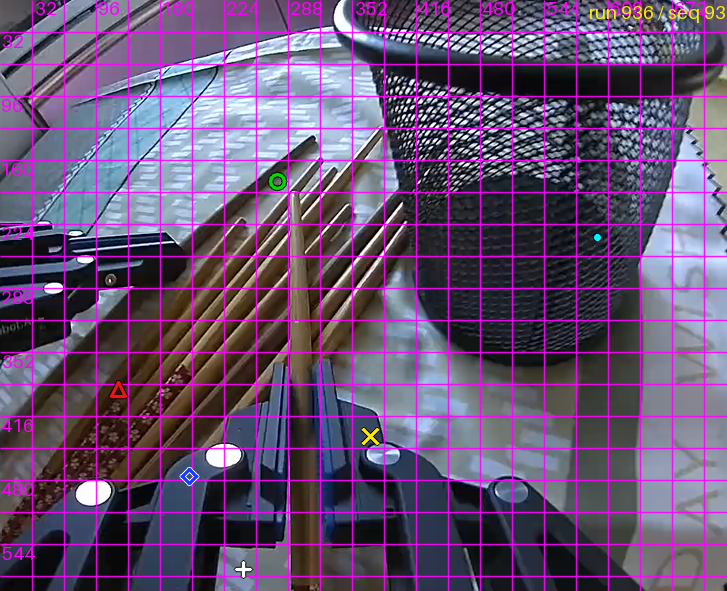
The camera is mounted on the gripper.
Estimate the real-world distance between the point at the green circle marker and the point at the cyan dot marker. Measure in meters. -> 0.162
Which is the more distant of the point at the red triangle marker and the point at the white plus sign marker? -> point at the red triangle marker
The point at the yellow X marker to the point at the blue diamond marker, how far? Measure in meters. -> 0.039
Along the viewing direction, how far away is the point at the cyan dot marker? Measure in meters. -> 0.078
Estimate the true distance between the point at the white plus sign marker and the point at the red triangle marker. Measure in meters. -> 0.091
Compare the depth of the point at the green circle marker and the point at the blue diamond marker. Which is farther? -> point at the green circle marker
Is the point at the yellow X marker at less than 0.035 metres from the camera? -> no
